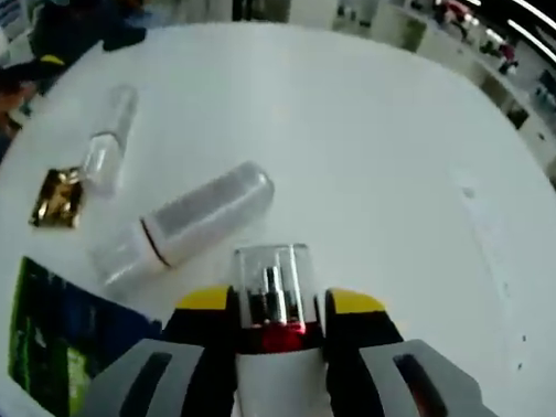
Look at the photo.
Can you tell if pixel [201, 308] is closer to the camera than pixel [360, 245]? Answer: yes
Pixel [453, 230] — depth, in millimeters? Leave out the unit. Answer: 181
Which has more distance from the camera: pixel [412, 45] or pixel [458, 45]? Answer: pixel [412, 45]
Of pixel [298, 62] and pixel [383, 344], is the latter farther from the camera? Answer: no
